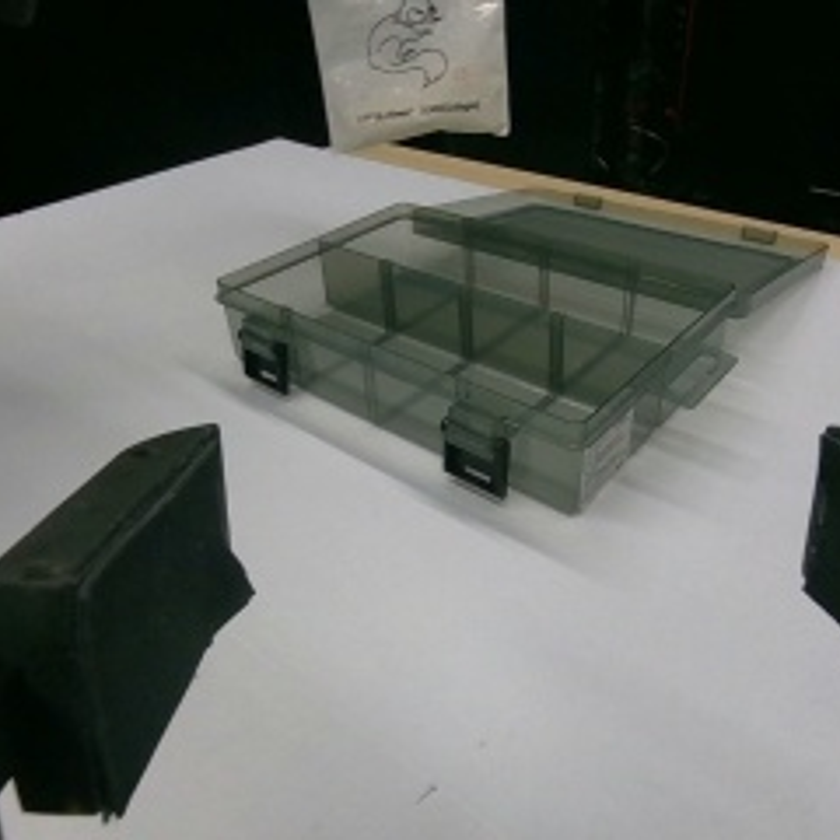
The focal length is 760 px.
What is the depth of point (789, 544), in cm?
25.6
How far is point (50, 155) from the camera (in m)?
0.966
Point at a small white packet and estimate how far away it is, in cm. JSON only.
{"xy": [411, 54], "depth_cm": 30.9}
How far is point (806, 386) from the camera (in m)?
0.333
